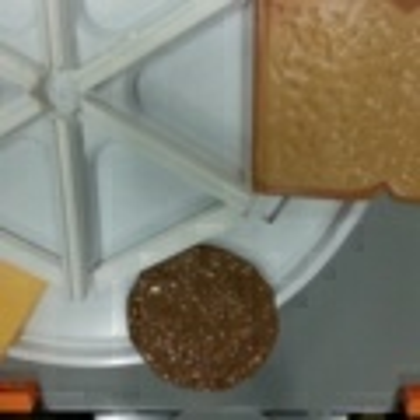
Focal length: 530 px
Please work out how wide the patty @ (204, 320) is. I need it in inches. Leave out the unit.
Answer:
2.8
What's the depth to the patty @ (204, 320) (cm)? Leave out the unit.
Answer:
25.4
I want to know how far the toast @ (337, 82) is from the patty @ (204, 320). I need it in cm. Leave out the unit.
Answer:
12.4
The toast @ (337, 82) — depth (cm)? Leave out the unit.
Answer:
20.1
